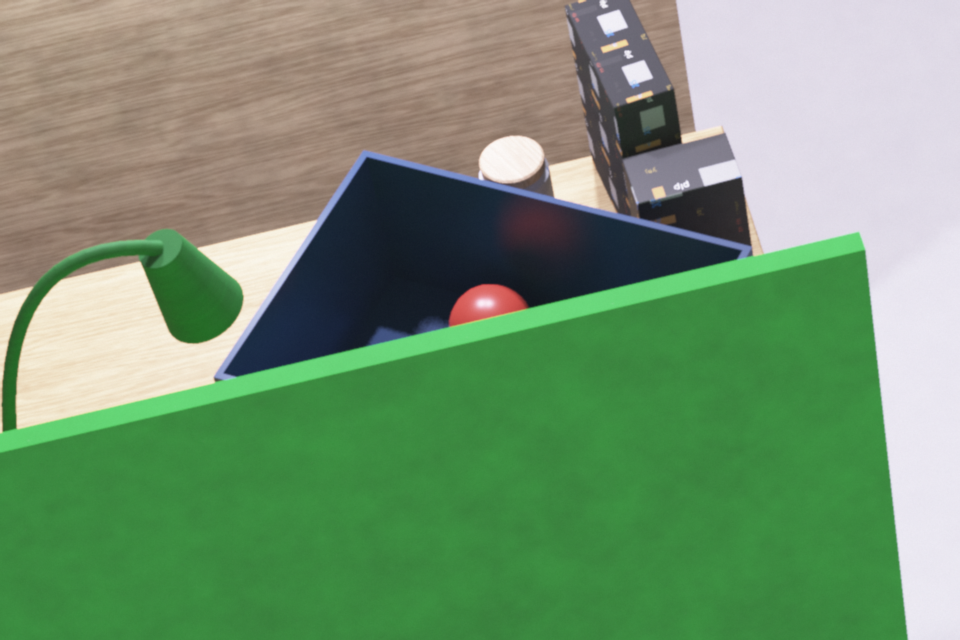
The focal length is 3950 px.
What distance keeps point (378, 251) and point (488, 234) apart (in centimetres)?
12.8

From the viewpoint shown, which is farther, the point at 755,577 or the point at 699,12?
the point at 699,12

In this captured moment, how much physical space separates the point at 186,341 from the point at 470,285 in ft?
1.679

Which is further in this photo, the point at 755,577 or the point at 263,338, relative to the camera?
the point at 263,338

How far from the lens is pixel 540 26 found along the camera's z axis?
13.878ft

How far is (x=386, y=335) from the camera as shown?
378.5 cm

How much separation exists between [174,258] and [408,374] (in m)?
0.317

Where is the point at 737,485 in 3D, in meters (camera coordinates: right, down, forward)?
(0.210, 0.135, 3.213)

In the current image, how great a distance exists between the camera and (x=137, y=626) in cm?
320.5

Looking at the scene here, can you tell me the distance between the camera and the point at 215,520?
3130 mm

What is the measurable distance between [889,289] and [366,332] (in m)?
1.146

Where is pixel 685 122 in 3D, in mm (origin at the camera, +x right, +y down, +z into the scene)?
(228, -219, 4370)

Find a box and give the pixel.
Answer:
(620, 90)

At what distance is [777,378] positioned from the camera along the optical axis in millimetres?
3129

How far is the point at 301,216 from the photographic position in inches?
171.98

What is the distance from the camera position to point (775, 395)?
10.311ft

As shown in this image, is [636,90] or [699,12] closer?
[636,90]

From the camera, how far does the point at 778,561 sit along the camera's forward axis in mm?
3292
